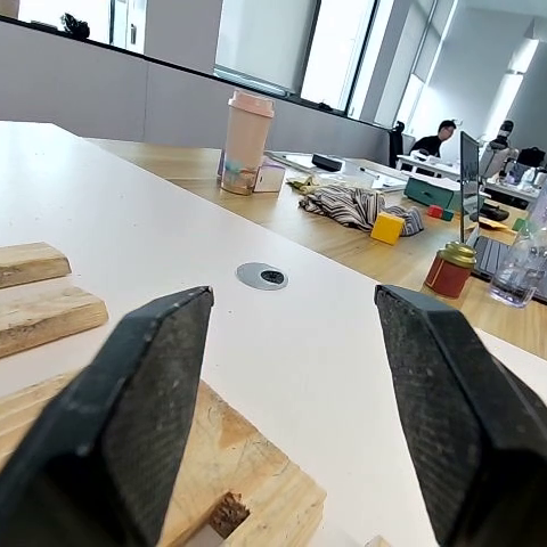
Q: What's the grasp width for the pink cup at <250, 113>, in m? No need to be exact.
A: Around 0.07 metres.
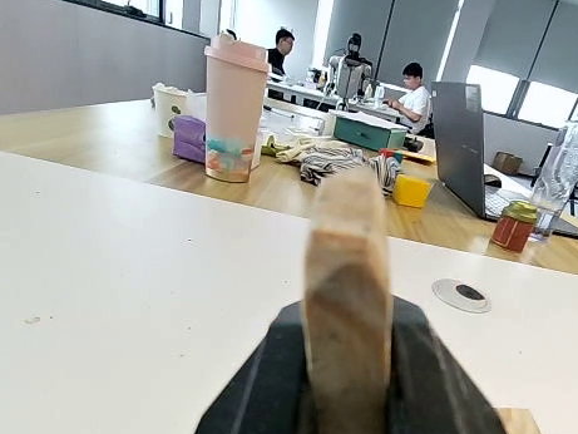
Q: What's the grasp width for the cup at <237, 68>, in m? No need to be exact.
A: Around 0.07 metres.
